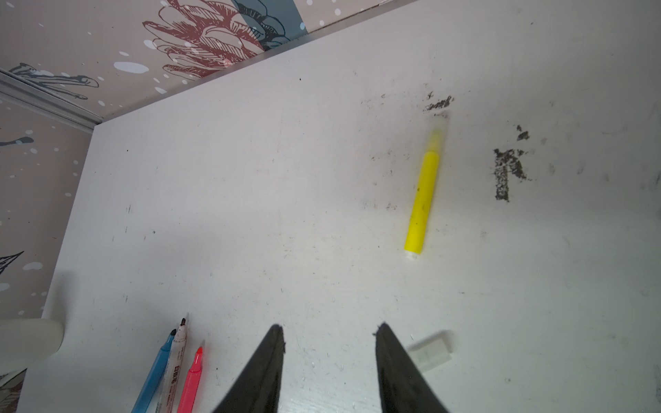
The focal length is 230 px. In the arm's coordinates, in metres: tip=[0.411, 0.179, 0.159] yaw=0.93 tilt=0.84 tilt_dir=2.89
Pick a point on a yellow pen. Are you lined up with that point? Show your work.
Yellow pen: pixel (422, 200)
Going straight down, the gripper lands at: (388, 304)
Error right in the picture ≈ 0.040 m
Error up in the picture ≈ 0.090 m
Picture right, in the arm's axes = (cos(yaw), sin(yaw)) = (cos(0.93), sin(0.93)) = (0.598, 0.802)
Picture up, in the arm's axes = (-sin(yaw), cos(yaw)) = (-0.802, 0.598)
Move = error right · picture right + error up · picture up = 0.040 · (0.598, 0.802) + 0.090 · (-0.802, 0.598) = (-0.048, 0.086) m
Target = tip + move = (0.411, 0.179) + (-0.048, 0.086) = (0.363, 0.265) m
Distance to move = √((-0.048)² + 0.086²) = 0.098 m
Lined up (within 0.02 m)? 0.098 ≥ 0.02, so no
